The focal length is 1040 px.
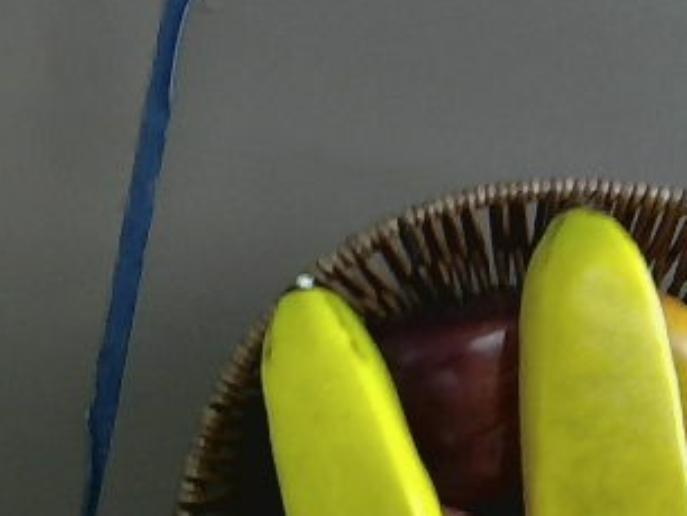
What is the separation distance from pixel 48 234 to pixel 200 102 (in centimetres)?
7.3

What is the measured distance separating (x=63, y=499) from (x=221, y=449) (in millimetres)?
79

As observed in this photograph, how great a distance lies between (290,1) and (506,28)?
7.5cm

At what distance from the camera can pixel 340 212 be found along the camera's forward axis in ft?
1.198

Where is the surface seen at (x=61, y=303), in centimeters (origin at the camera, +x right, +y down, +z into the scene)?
(-10.2, 1.7, 36.7)

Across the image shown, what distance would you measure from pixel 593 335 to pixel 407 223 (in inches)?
2.76

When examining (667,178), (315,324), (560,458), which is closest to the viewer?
(560,458)

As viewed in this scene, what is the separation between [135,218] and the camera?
36.6cm

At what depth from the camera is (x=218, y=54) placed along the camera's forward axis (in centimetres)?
36.5

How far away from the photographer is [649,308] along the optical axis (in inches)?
10.80

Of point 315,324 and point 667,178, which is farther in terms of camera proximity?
point 667,178

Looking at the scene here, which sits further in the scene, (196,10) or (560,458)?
(196,10)

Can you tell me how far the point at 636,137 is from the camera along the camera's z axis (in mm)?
363

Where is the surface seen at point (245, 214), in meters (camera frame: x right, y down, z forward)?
(-0.034, -0.015, 0.365)

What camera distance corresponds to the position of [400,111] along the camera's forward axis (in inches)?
14.35

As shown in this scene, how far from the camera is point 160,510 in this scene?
367 mm

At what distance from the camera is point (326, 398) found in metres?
0.273

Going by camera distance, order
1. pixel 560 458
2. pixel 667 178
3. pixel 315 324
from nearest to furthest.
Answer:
pixel 560 458
pixel 315 324
pixel 667 178

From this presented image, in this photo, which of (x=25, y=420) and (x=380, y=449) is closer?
(x=380, y=449)

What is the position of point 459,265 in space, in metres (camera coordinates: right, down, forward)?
(0.035, 0.002, 0.330)

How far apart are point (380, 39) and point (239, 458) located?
151 millimetres

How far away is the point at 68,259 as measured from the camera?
367 mm

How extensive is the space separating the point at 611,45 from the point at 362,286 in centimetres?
12.3
